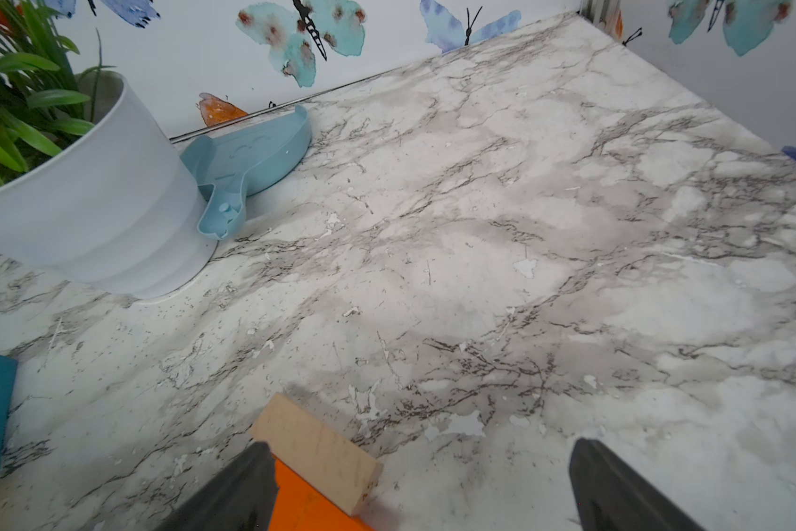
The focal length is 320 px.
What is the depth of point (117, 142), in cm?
18.7
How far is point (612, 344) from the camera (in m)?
0.19
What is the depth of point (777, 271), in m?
0.19
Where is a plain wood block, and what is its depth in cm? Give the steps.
Position in the image: (318, 453)
Opposite edges: (260, 414), (368, 492)
Size in the image = √((368 - 260)² + (492 - 414)²) = 133 px
Actual size ≈ 7.6 cm
Depth = focal length × actual size / size in the image = 320 × 7.6 / 133 = 18.3 cm
